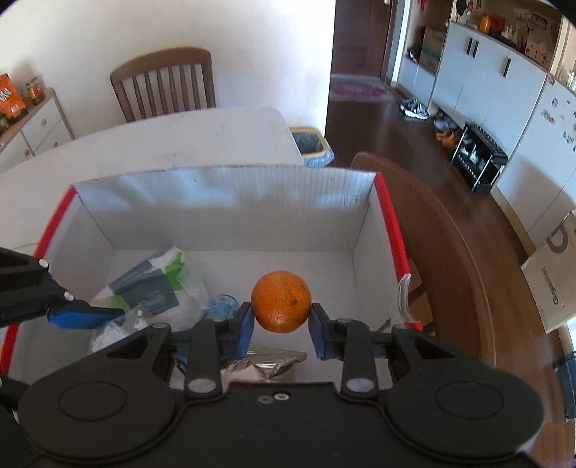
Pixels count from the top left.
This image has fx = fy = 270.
Is the white table seen at [151, 151] farther from the camera than the spot at [237, 68], or is it the other way around? Format: JSON
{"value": "spot at [237, 68]"}

Is the spot at [228, 195] farther from the camera than the wooden chair seen at [166, 84], or is it the other way around? Format: JSON
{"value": "wooden chair seen at [166, 84]"}

Is the spot at [495, 262] farther from the camera than the spot at [421, 52], or is it the other way around? Format: JSON
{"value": "spot at [421, 52]"}

Is the spot at [488, 173] farther from the camera than the spot at [121, 295], or is it the other way around? Format: JSON
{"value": "spot at [488, 173]"}

What is the depth value of the spot at [290, 183] (centimetres)? A rough figure will do. Format: JSON
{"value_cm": 20}

